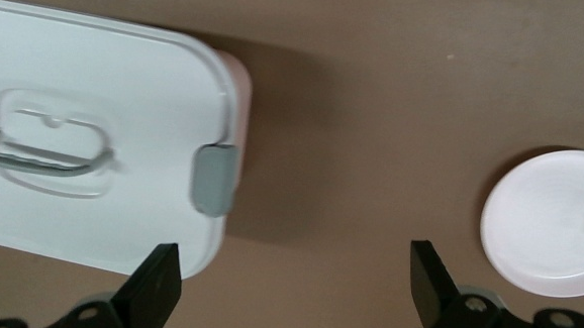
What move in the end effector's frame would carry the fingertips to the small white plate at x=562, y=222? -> Right by 30.1 cm; down by 11.3 cm; forward by 28.5 cm.
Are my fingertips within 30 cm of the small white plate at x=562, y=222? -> Nope.
